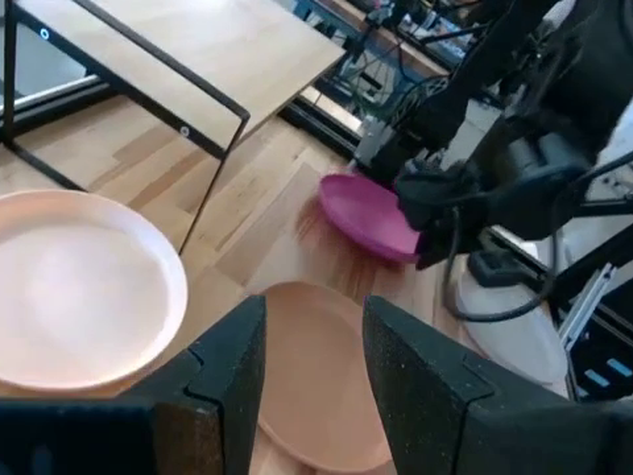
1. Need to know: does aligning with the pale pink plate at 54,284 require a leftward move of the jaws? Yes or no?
Yes
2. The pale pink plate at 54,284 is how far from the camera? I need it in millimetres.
346 millimeters
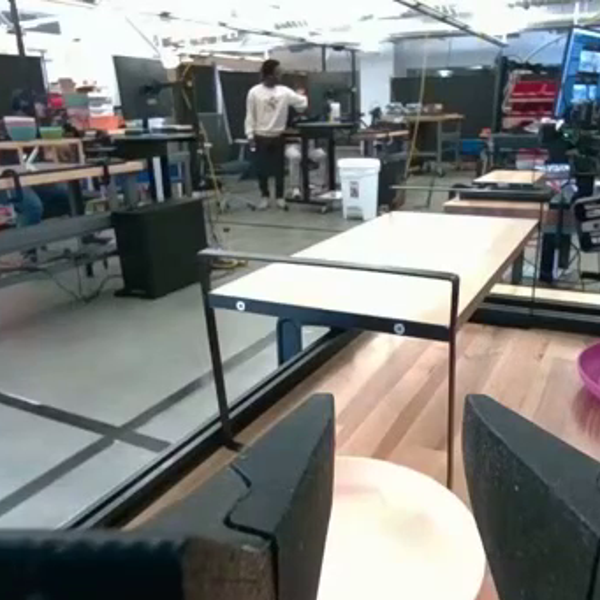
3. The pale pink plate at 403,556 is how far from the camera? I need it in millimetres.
378 millimeters
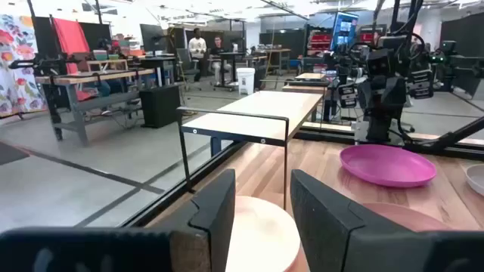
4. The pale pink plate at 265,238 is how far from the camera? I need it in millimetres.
379 millimeters
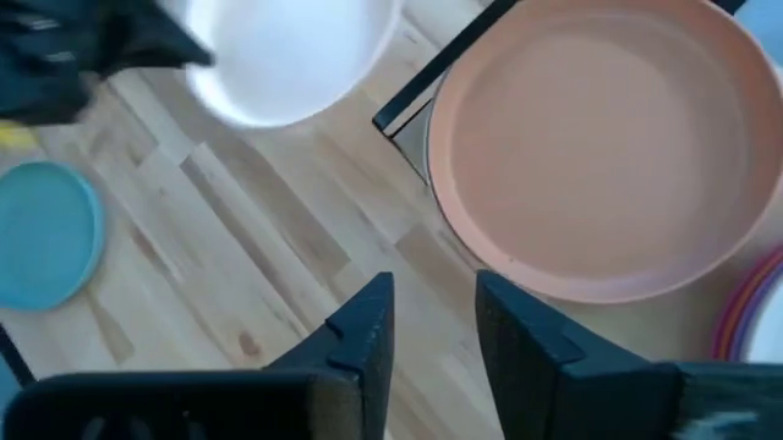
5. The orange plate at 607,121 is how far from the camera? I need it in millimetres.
249 millimeters
